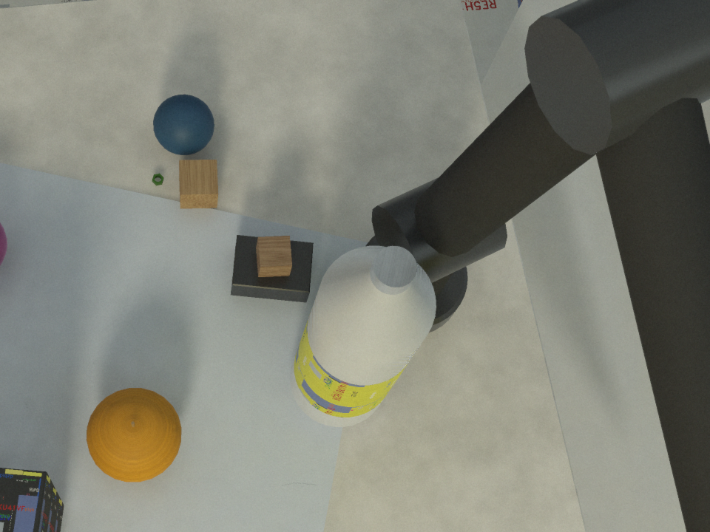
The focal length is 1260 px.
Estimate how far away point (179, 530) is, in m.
1.08
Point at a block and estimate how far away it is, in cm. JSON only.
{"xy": [271, 284], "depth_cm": 113.4}
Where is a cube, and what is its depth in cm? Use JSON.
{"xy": [274, 256], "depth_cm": 111.4}
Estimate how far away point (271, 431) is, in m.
1.12
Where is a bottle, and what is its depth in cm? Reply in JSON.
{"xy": [361, 333], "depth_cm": 89.9}
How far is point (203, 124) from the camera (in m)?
1.16
